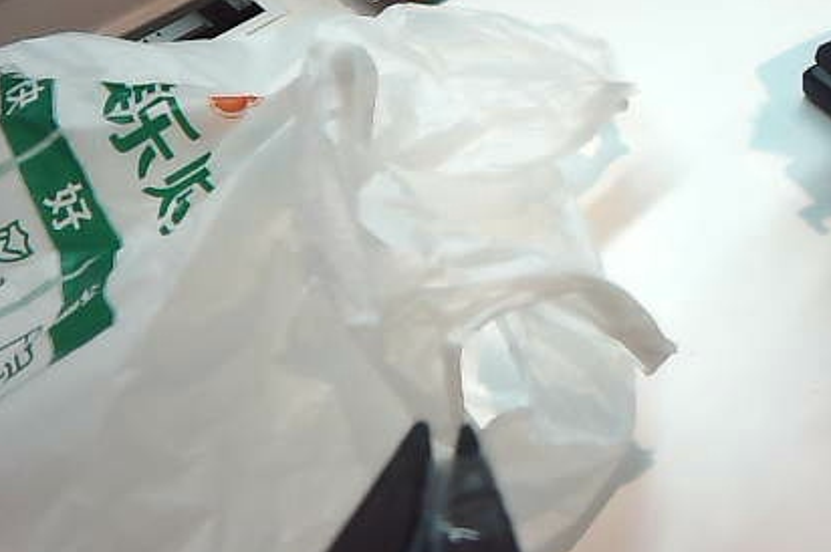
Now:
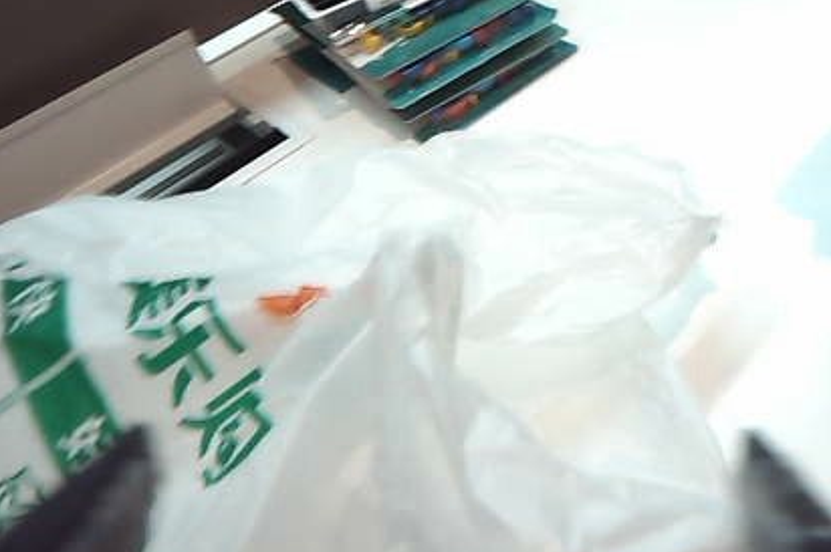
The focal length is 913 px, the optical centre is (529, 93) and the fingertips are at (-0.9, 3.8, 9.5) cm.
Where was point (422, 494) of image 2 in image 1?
[324, 228]
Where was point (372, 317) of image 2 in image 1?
[296, 110]
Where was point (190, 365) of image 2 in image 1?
[154, 146]
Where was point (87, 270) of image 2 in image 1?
[72, 78]
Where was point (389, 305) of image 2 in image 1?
[308, 95]
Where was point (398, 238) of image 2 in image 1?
[321, 46]
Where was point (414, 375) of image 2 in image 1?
[324, 143]
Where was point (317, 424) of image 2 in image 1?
[249, 187]
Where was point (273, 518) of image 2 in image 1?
[211, 250]
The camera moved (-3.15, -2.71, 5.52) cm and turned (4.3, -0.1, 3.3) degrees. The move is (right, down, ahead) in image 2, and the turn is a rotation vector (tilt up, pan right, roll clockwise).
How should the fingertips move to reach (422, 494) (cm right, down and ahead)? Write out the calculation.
Same point in image 1: (324, 228)
Lens distortion: small
With the camera's turn undone = (324, 228) rotated by (-4.3, 0.1, -3.3) degrees = (333, 311)
Parallax in y = 311 - 494 = -183 px
Pixels from centre = 311 - 93 = 218 px
Depth = (focal length · move down - pixels from centre · move ahead) / parallax = (913 · (-2.71) - 218 · 5.52) / (-183) = (-2474.23 - 1203.36) / (-183) = -3677.59 / (-183) = 20.1 cm
Right of the camera = (x - centre x) · depth / focal length = (422 - 529) · 20.1 / 913 = -2.4 cm
Down from the camera = (y - centre y) · depth / focal length = (494 - 93) · 20.1 / 913 = 8.8 cm
From the fingertips = (right, down, depth) - fingertips = (-2.4, 8.8, 20.1) - (-0.9, 3.8, 9.5) = (-1.5, 5.0, 10.6) cm
Between the fingers? no
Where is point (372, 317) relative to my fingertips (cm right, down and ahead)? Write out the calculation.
Same point in image 1: (296, 110)
Lens distortion: small
With the camera's turn undone = (296, 110) rotated by (-4.3, 0.1, -3.3) degrees = (300, 192)
Parallax in y = 192 - 317 = -125 px
Pixels from centre = 192 - 93 = 99 px
Depth = (focal length · move down - pixels from centre · move ahead) / parallax = (913 · (-2.71) - 99 · 5.52) / (-125) = (-2474.23 - 546.48) / (-125) = -3020.71 / (-125) = 24.2 cm
Right of the camera = (x - centre x) · depth / focal length = (372 - 529) · 24.2 / 913 = -4.2 cm
Down from the camera = (y - centre y) · depth / focal length = (317 - 93) · 24.2 / 913 = 5.9 cm
From the fingertips = (right, down, depth) - fingertips = (-4.2, 5.9, 24.2) - (-0.9, 3.8, 9.5) = (-3.3, 2.1, 14.7) cm
Between the fingers? no
